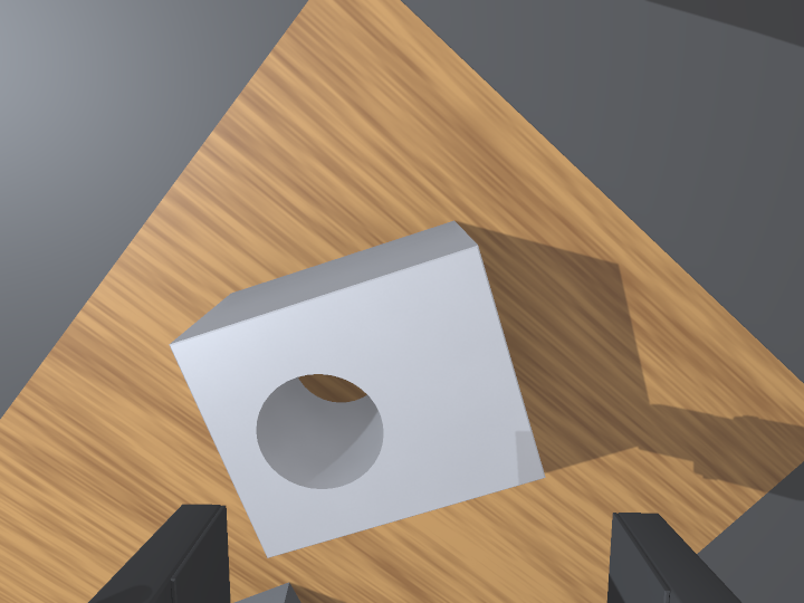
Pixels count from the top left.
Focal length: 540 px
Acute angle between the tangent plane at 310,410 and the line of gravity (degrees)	0°
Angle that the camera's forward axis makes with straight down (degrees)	15°
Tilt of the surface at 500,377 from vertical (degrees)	90°
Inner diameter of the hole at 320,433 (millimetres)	43 millimeters
